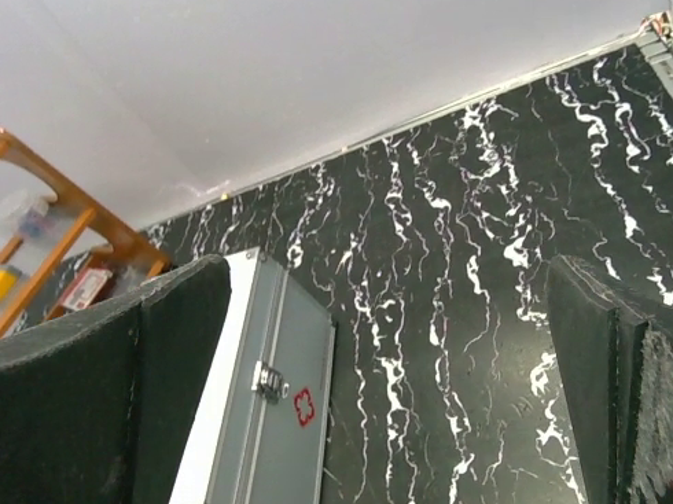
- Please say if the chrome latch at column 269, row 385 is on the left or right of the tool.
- For the chrome latch at column 269, row 385, it's left.
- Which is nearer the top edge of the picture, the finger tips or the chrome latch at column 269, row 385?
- The finger tips are closer to the top edge than the chrome latch at column 269, row 385.
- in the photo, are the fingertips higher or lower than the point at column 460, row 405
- The fingertips are higher in the photo.
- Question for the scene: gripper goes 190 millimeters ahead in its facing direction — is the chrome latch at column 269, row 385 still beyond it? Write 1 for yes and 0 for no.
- 0
